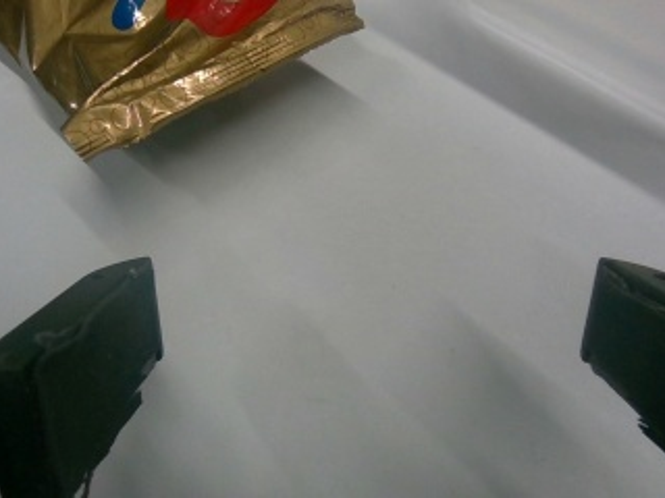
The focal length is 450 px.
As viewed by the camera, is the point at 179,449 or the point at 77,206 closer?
the point at 179,449

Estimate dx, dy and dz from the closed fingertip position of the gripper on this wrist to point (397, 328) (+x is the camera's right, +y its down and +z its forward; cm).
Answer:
(1.0, 1.7, 1.9)

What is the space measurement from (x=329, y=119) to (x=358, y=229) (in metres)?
0.05

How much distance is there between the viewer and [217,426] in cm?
11.8

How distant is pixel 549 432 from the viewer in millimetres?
119

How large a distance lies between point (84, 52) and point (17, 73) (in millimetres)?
67

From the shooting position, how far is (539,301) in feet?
0.45

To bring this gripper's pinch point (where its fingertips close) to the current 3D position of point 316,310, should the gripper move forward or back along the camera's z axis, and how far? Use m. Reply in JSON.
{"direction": "forward", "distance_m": 0.021}

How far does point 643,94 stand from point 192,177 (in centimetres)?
17.3

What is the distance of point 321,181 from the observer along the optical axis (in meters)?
0.15

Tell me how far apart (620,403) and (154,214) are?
0.15 meters

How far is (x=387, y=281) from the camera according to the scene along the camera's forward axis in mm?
138

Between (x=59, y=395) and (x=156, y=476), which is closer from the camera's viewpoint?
(x=59, y=395)

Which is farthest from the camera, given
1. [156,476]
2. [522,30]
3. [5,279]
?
[522,30]

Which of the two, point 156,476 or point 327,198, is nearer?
point 156,476

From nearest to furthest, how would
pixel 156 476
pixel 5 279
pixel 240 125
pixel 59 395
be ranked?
pixel 59 395
pixel 156 476
pixel 5 279
pixel 240 125

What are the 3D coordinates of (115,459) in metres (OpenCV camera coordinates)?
(-0.055, 0.053, 0.114)

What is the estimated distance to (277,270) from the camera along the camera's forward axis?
0.14m

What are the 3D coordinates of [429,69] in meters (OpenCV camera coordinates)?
(0.039, -0.072, 0.180)

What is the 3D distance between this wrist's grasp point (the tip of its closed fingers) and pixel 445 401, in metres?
0.04

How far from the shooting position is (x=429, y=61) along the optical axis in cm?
18.2

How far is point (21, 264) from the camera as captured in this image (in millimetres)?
138

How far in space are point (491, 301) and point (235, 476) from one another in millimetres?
86

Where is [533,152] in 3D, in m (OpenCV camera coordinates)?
(0.072, -0.035, 0.161)

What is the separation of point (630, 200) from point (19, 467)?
0.18 m

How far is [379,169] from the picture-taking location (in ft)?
0.52

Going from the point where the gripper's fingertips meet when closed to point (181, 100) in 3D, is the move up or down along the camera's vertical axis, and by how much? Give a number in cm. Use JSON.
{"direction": "up", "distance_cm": 4.9}
